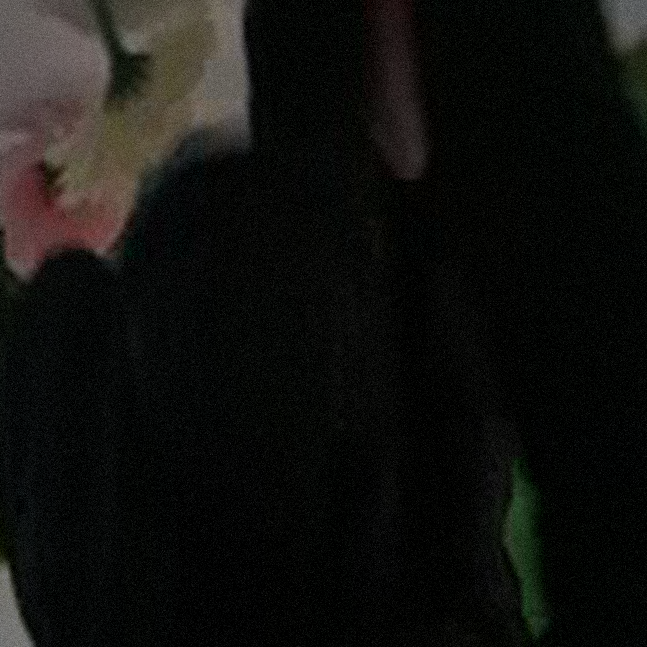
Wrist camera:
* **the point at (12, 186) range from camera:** 19.3 centimetres
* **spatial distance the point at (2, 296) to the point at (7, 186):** 268.4 centimetres
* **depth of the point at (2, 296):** 250.0 centimetres
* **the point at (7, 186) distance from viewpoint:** 19.4 centimetres
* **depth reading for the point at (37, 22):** 14.1 centimetres
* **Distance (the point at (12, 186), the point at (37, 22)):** 6.6 centimetres
